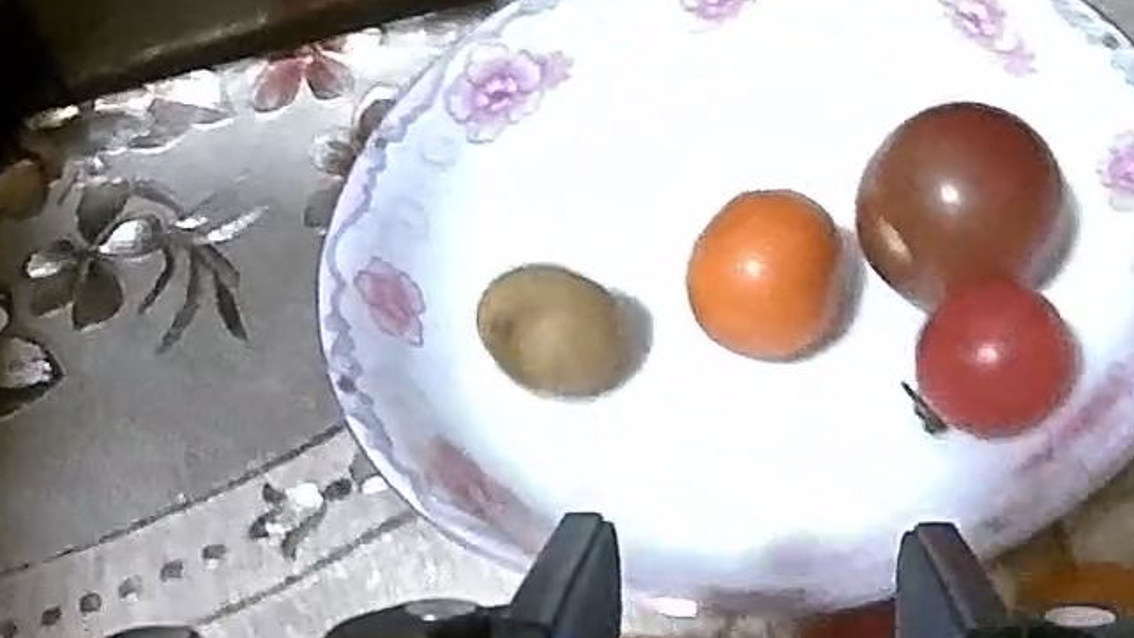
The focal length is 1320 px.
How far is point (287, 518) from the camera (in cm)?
26.5
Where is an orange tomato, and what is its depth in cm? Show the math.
Pixel: (765, 273)
Opposite edges: (770, 191), (770, 361)
Span in the image = 361 - 191 = 170 px
Physical span ~ 3.3 cm
Depth = focal length * physical span / span in the image = 1320 * 3.3 / 170 = 25.6 cm
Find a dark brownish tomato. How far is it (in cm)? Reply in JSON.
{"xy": [961, 193], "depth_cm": 24.7}
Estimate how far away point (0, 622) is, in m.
0.249
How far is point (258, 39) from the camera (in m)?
0.362
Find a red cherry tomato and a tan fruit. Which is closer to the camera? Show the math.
Red cherry tomato: pixel (993, 356), depth ~ 23.4 cm
Tan fruit: pixel (546, 329), depth ~ 26.0 cm
Comparison: 23.4 < 26.0
Closer: red cherry tomato
